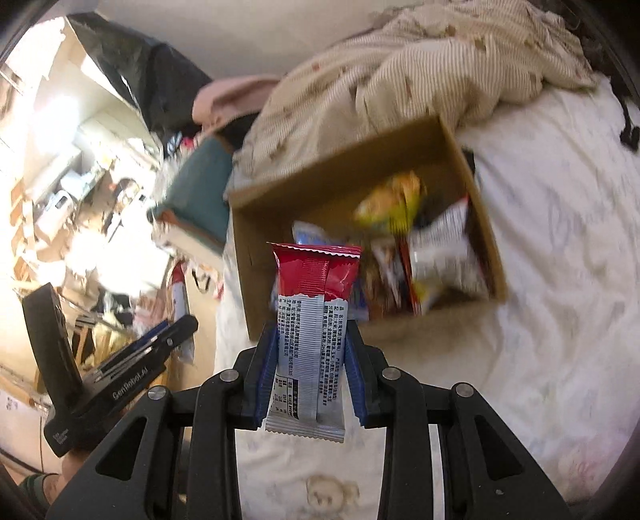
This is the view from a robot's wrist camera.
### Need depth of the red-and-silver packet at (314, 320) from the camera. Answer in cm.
10.8 centimetres

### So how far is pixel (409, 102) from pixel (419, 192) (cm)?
26.8 centimetres

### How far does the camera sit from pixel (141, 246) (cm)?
230.4 centimetres

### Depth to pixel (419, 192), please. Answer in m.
0.205 metres

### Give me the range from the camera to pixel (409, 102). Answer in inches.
13.4 inches

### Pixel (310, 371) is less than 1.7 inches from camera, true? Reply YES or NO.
NO

